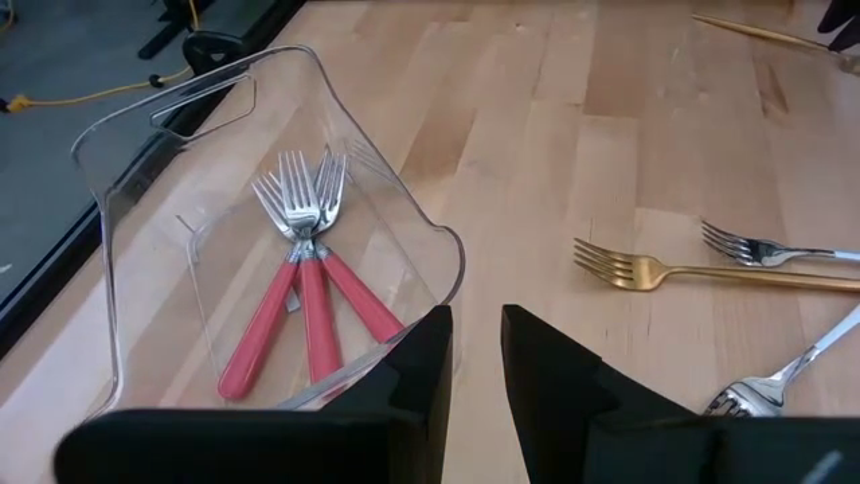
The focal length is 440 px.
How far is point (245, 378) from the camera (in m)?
0.273
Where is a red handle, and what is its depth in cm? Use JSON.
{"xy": [243, 369], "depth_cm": 27.6}
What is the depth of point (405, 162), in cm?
38.0
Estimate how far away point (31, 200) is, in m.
1.846
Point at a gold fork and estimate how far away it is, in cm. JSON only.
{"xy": [634, 273], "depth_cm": 28.2}
